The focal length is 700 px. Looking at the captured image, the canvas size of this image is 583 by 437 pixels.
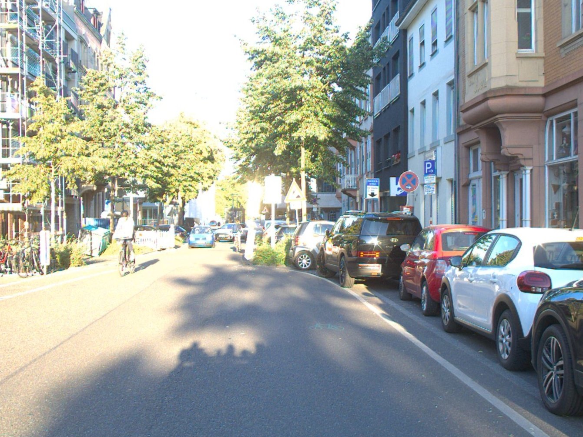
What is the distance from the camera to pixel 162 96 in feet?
124

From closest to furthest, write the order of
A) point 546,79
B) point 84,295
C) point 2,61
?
1. point 84,295
2. point 546,79
3. point 2,61

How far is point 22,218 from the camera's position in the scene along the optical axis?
126ft

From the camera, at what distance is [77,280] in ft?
64.3

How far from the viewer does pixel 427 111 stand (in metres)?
29.6

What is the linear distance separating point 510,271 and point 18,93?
32558 millimetres

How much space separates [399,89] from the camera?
111 ft

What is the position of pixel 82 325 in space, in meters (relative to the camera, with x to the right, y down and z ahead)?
(-3.18, 1.54, 10.58)

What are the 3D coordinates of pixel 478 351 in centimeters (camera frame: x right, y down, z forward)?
(233, 157, 879)

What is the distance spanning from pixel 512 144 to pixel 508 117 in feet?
2.17

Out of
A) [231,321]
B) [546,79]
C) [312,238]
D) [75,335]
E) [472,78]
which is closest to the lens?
[75,335]

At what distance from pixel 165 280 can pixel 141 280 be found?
2.28 ft

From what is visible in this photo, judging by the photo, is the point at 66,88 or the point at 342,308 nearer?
the point at 342,308

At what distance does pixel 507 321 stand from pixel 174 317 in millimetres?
5655

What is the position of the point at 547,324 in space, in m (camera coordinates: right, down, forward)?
(2.23, 0.88, 6.16)

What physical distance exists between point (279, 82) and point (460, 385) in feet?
66.4

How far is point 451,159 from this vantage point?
25.8m

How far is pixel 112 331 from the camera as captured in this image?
9864 mm

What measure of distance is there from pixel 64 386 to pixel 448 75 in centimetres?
2207

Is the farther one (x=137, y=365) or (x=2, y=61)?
(x=2, y=61)

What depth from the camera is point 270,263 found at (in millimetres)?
25523

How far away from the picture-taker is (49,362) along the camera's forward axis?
767 centimetres
